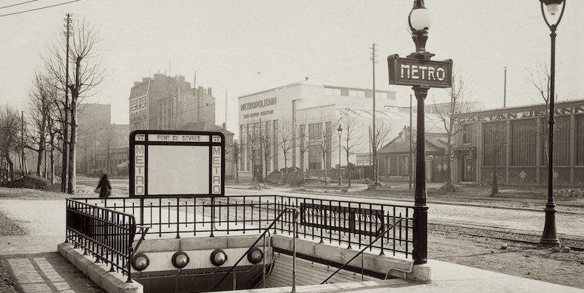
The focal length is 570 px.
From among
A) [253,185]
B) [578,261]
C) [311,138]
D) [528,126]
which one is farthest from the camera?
[311,138]

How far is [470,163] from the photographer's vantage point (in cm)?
4848

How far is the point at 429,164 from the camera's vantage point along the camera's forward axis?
55.6m

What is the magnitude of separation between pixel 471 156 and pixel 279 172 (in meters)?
25.0

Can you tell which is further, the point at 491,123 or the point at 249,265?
the point at 491,123

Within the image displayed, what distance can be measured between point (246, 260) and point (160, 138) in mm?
3528

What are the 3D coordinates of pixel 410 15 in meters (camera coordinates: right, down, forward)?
(2.07, -2.28, 9.87)

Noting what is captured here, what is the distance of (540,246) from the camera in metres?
14.3

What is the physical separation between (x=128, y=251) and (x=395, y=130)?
63.4 metres

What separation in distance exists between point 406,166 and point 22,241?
47074mm

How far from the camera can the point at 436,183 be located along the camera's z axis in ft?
173

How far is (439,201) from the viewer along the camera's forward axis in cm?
3110

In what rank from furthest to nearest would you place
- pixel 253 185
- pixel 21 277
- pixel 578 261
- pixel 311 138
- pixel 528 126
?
pixel 311 138, pixel 253 185, pixel 528 126, pixel 578 261, pixel 21 277

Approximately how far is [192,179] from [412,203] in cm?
1834

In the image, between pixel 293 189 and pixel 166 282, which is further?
pixel 293 189

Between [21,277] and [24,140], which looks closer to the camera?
[21,277]

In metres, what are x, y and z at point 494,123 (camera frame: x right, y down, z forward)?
(16.65, -1.85, 46.39)

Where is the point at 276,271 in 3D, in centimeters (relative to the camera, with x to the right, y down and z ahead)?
(-39, 304, 1370)

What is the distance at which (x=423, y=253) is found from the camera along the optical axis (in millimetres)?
9480

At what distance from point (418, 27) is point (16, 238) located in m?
12.3

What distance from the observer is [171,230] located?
47.6 feet

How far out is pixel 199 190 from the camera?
13.6m

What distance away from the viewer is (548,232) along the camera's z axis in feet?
46.8
